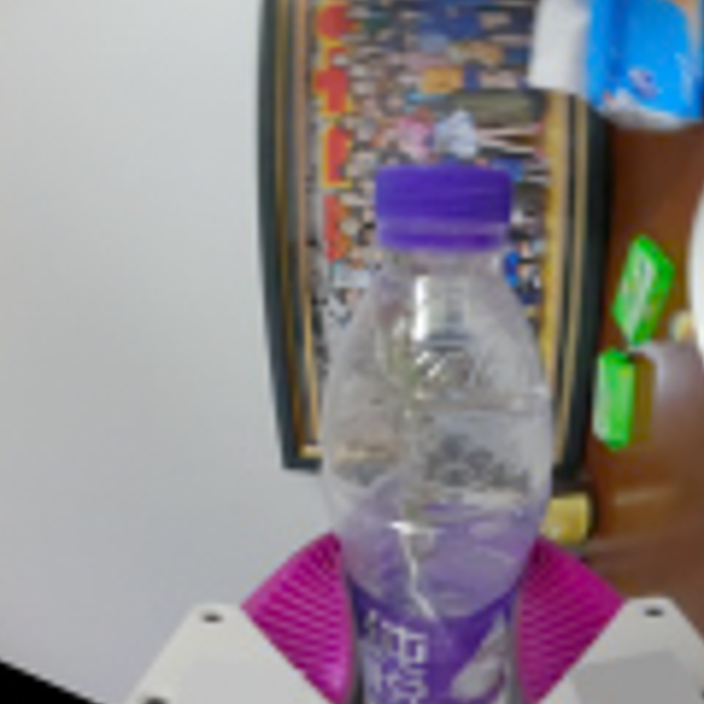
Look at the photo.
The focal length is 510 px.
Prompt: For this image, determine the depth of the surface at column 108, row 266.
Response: That's 59.6 cm.

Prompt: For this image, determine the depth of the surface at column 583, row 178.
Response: That's 42.0 cm.

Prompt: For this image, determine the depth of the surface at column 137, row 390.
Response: That's 64.8 cm.

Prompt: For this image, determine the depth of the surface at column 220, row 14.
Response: That's 48.0 cm.

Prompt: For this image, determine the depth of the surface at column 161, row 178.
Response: That's 55.2 cm.

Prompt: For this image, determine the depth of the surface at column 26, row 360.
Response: That's 65.9 cm.

